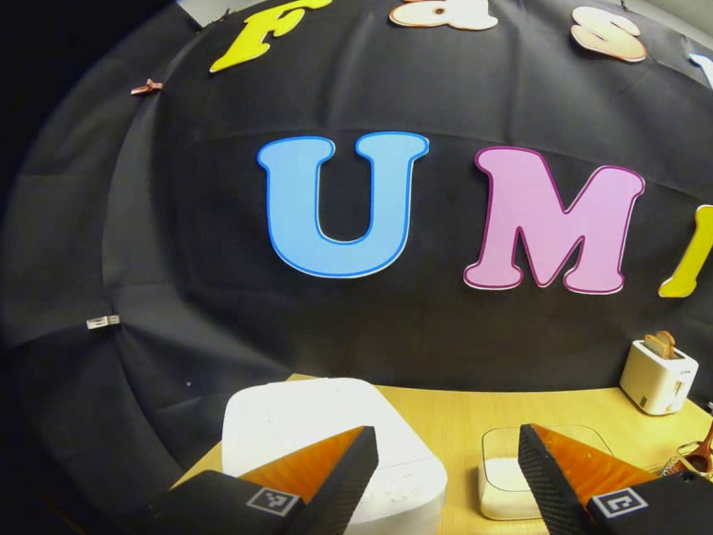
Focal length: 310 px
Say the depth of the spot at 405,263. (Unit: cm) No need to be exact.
57
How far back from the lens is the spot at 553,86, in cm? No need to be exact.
40
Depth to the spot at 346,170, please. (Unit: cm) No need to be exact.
55
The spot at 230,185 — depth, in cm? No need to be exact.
61
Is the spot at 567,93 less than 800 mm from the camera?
yes
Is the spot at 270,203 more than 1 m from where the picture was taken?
no
